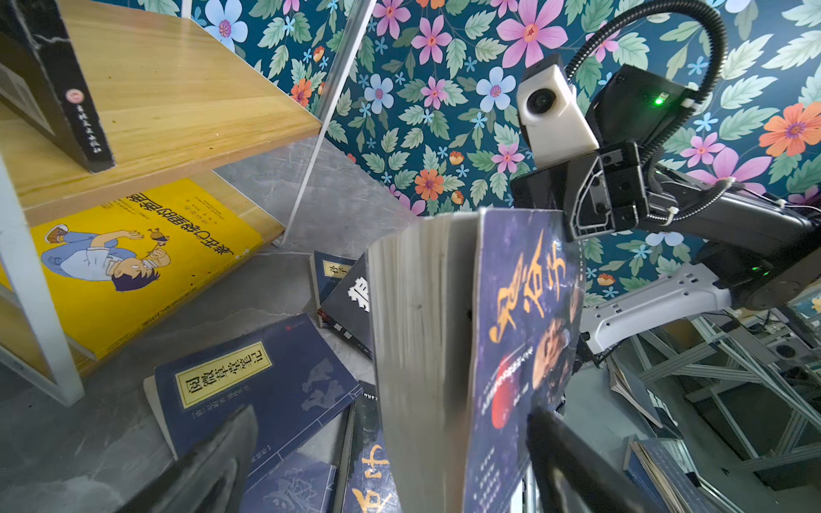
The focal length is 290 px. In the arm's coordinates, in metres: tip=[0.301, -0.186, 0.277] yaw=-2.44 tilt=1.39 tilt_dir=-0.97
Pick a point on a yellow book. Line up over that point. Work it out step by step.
Yellow book: at (129, 255)
Spot straight below the gripper: below the image
Gap right in the image ≈ -0.200 m
Gap up in the image ≈ 0.196 m
Image right, in the arm's axes = (cos(yaw), sin(yaw)) = (cos(-2.44), sin(-2.44)) = (-0.764, -0.645)
Image up, in the arm's axes = (-sin(yaw), cos(yaw)) = (0.645, -0.764)
Move = gap right × image right + gap up × image up = -0.200 × (-0.764, -0.645) + 0.196 × (0.645, -0.764) = (0.279, -0.021) m
New position = tip + move = (0.301, -0.186) + (0.279, -0.021) = (0.580, -0.207) m
Distance to move = √(0.279² + (-0.021)²) = 0.280 m
Lined up already (within 0.02 m)? 0.280 ≥ 0.02, so no
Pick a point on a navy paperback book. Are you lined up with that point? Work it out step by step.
Navy paperback book: at (278, 369)
Spot straight below the gripper: below the image
Gap right in the image ≈ -0.022 m
Gap up in the image ≈ 0.149 m
Image right, in the arm's axes = (cos(yaw), sin(yaw)) = (cos(-2.44), sin(-2.44)) = (-0.764, -0.645)
Image up, in the arm's axes = (-sin(yaw), cos(yaw)) = (0.645, -0.764)
Move = gap right × image right + gap up × image up = -0.022 × (-0.764, -0.645) + 0.149 × (0.645, -0.764) = (0.113, -0.100) m
New position = tip + move = (0.301, -0.186) + (0.113, -0.100) = (0.414, -0.286) m
Distance to move = √(0.113² + (-0.100)²) = 0.151 m
Lined up (within 0.02 m)? 0.151 ≥ 0.02, so no
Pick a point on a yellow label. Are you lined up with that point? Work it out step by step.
Yellow label: at (201, 381)
Spot straight below the gripper: below the image
Gap right in the image ≈ -0.087 m
Gap up in the image ≈ 0.109 m
Image right, in the arm's axes = (cos(yaw), sin(yaw)) = (cos(-2.44), sin(-2.44)) = (-0.764, -0.645)
Image up, in the arm's axes = (-sin(yaw), cos(yaw)) = (0.645, -0.764)
Move = gap right × image right + gap up × image up = -0.087 × (-0.764, -0.645) + 0.109 × (0.645, -0.764) = (0.137, -0.027) m
New position = tip + move = (0.301, -0.186) + (0.137, -0.027) = (0.438, -0.213) m
Distance to move = √(0.137² + (-0.027)²) = 0.140 m
Lined up (within 0.02 m)? 0.140 ≥ 0.02, so no
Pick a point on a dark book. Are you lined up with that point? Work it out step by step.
Dark book: at (346, 307)
Spot straight below the gripper: below the image
Gap right in the image ≈ 0.044 m
Gap up in the image ≈ 0.258 m
Image right, in the arm's axes = (cos(yaw), sin(yaw)) = (cos(-2.44), sin(-2.44)) = (-0.764, -0.645)
Image up, in the arm's axes = (-sin(yaw), cos(yaw)) = (0.645, -0.764)
Move = gap right × image right + gap up × image up = 0.044 × (-0.764, -0.645) + 0.258 × (0.645, -0.764) = (0.133, -0.225) m
New position = tip + move = (0.301, -0.186) + (0.133, -0.225) = (0.434, -0.411) m
Distance to move = √(0.133² + (-0.225)²) = 0.261 m
Lined up (within 0.02 m)? 0.261 ≥ 0.02, so no
